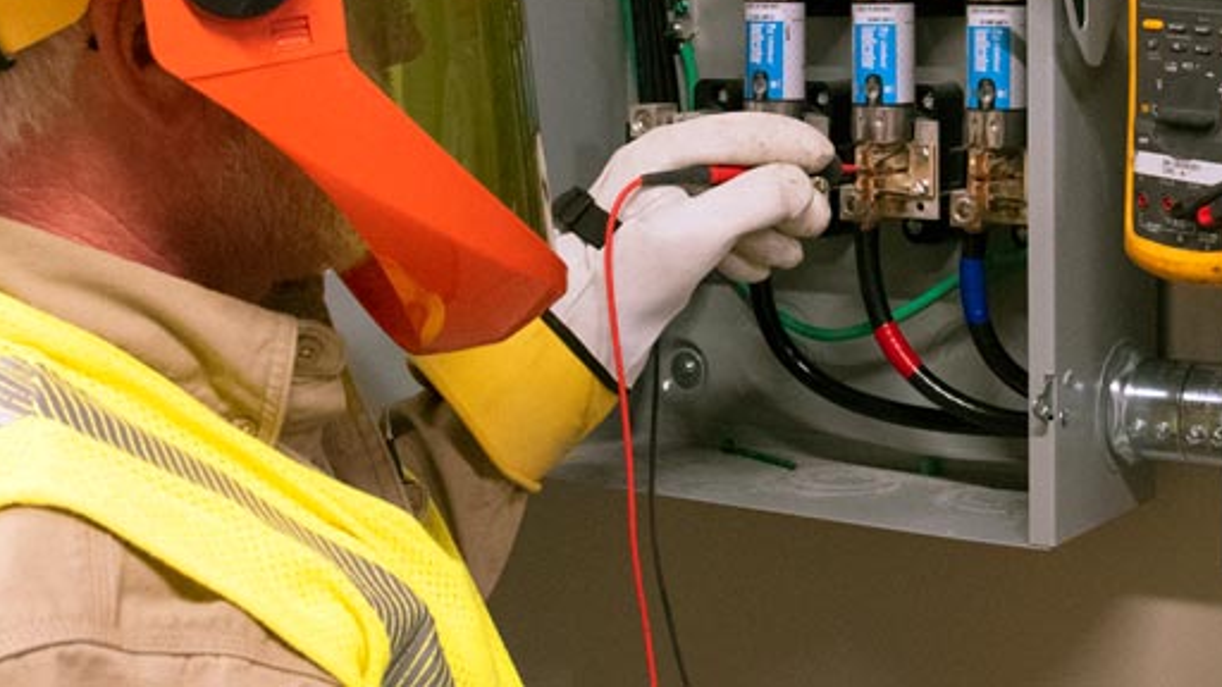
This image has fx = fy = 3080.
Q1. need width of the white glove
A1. 0.4 feet.

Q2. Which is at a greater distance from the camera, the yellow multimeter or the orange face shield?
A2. The yellow multimeter.

